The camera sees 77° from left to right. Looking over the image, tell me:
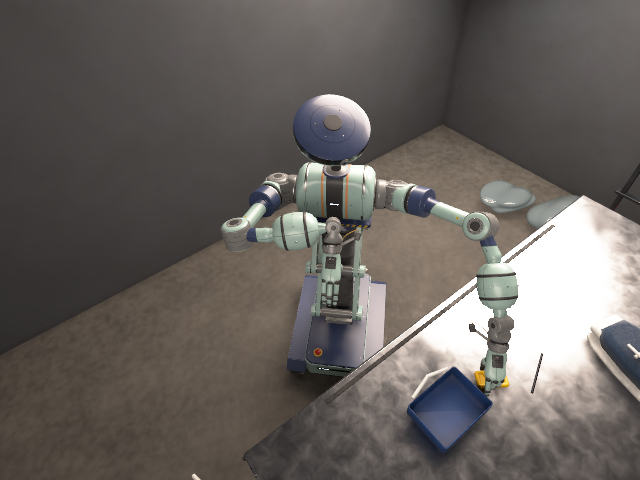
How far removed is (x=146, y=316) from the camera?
2588mm

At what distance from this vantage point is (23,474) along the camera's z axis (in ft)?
6.55

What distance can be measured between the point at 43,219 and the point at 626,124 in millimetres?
3588

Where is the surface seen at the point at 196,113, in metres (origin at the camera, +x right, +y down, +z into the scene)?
(-0.711, -0.728, 2.301)

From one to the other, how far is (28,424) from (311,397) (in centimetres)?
153.5

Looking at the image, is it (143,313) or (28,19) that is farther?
(143,313)

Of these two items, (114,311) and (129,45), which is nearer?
(129,45)

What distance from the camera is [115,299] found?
268.9cm

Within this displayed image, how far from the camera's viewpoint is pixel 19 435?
2.12 m

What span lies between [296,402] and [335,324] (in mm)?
468

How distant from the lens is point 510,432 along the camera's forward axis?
1.24m

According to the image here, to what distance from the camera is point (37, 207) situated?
207.3 cm

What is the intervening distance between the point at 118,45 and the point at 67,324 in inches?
69.05

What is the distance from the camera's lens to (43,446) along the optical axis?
2.08m

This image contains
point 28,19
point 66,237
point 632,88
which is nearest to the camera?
point 28,19

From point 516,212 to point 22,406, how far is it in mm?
3467

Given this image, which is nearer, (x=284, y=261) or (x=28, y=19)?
(x=28, y=19)

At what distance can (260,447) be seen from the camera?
1.25 m

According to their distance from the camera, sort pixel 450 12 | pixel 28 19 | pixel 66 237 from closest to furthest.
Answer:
1. pixel 28 19
2. pixel 66 237
3. pixel 450 12

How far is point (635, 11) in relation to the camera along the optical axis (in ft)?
7.63

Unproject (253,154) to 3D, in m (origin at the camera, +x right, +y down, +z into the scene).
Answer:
(-0.453, -0.583, 2.726)

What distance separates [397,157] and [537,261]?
210.0 cm

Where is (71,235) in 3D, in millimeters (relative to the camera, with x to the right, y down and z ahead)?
(-1413, -26, 2275)
